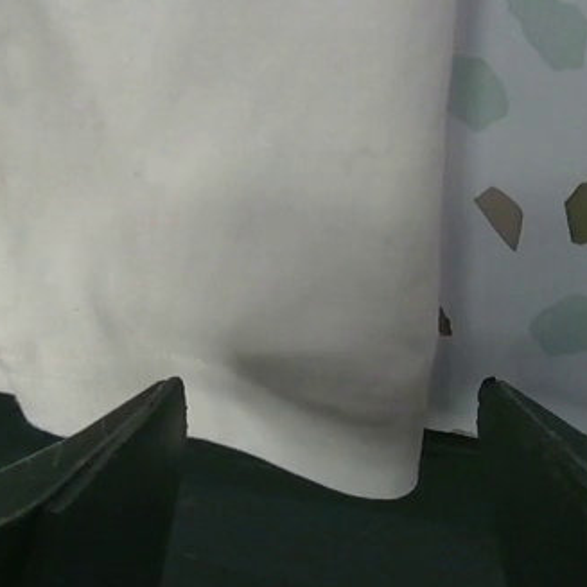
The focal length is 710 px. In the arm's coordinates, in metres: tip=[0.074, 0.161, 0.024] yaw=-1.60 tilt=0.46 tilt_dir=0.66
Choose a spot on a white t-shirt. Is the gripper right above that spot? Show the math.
White t-shirt: at (164, 140)
Spot straight below the gripper: (356, 350)
Error right in the picture ≈ -0.042 m
Error up in the picture ≈ 0.047 m
Picture right, in the arm's axes = (cos(yaw), sin(yaw)) = (cos(-1.60), sin(-1.60)) = (-0.029, -1.000)
Picture up, in the arm's axes = (-sin(yaw), cos(yaw)) = (1.000, -0.029)
Move = error right × picture right + error up × picture up = -0.042 × (-0.029, -1.000) + 0.047 × (1.000, -0.029) = (0.048, 0.041) m
Goal = tip + move = (0.074, 0.161) + (0.048, 0.041) = (0.122, 0.202) m
Distance to move = √(0.048² + 0.041²) = 0.063 m
Lined up (within 0.02 m)? 0.063 ≥ 0.02, so no
